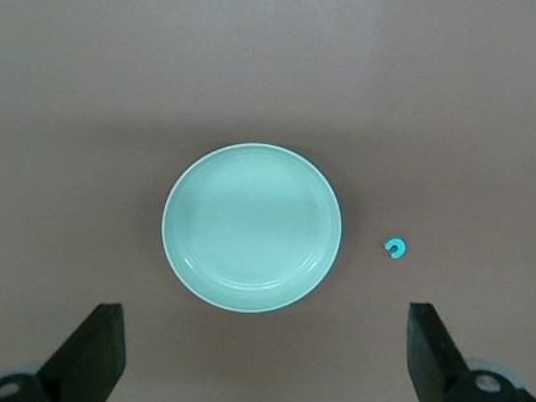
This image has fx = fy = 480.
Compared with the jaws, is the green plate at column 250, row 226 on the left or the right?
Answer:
left
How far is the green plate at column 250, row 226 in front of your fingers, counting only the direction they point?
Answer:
383 millimetres
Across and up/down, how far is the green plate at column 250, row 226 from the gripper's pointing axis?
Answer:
left: 45 millimetres / down: 80 millimetres
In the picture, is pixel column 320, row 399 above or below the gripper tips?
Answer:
below
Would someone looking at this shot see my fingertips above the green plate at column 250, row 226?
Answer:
no
